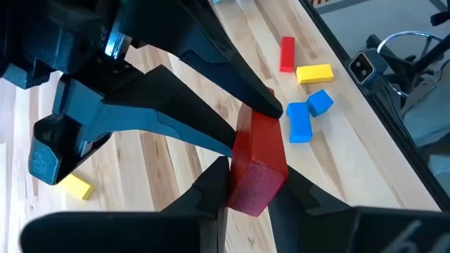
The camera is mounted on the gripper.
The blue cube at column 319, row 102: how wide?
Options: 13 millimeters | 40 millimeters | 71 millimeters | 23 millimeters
40 millimeters
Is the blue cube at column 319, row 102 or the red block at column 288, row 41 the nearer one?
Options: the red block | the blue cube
the blue cube
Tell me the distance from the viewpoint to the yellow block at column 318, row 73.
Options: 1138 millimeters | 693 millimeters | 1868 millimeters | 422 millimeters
422 millimeters
